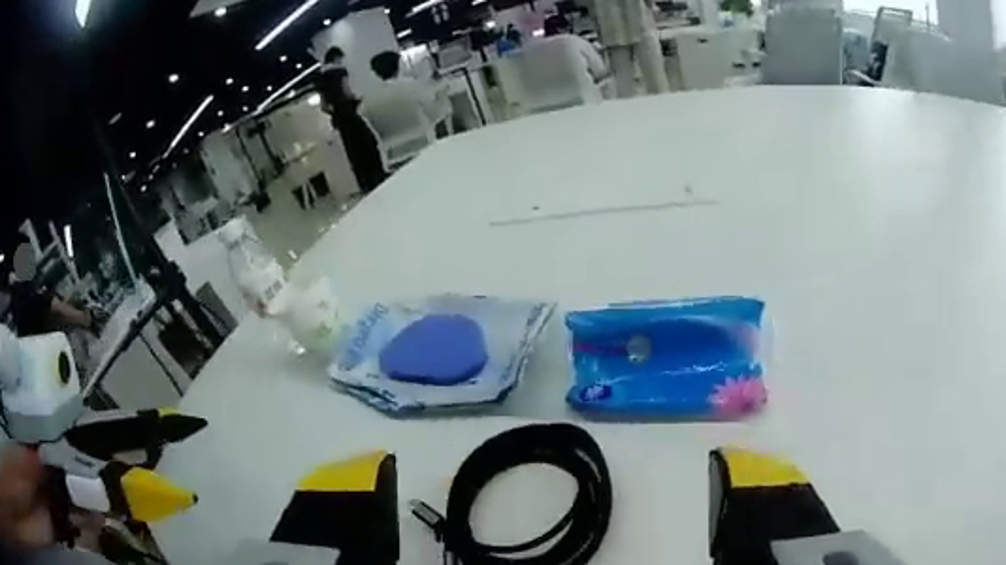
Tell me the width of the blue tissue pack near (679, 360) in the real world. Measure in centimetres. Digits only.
7.3
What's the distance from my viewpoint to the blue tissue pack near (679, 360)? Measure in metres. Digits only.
0.245
